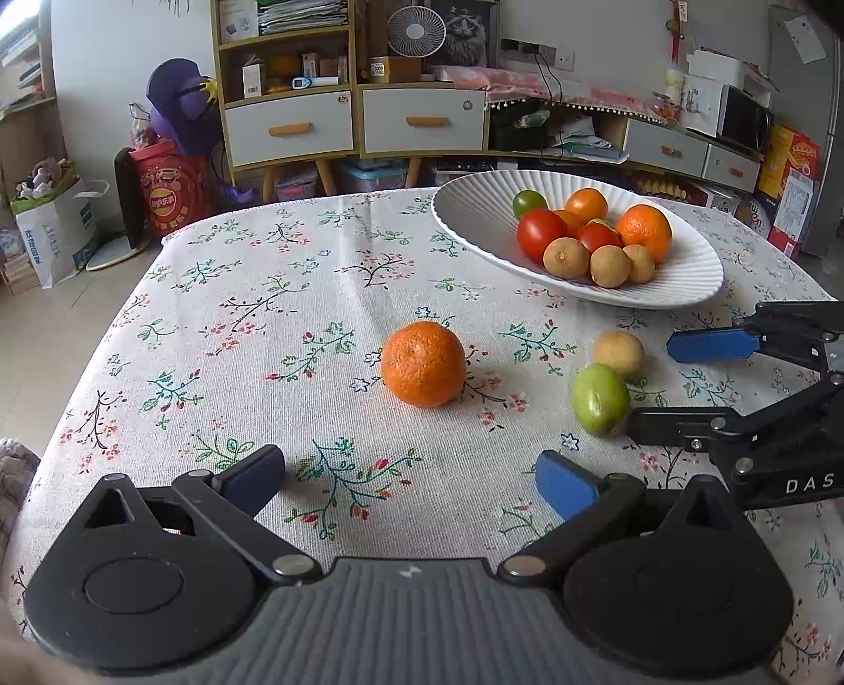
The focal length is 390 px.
**Question:** Which of the green fruit at (599, 393) or the mandarin at (423, 358) would a right-to-left scan of the image pass over second?
**Answer:** the mandarin

**Question:** An instruction says 'move ___ from the green fruit at (599, 393) to reach the mandarin at (423, 358)' in the camera's view. Which word would make it wrong, right or left?
**Answer:** right

**Question:** Which side edge of the image is the red bucket at (171, 177) close to, left or right?
**Answer:** left

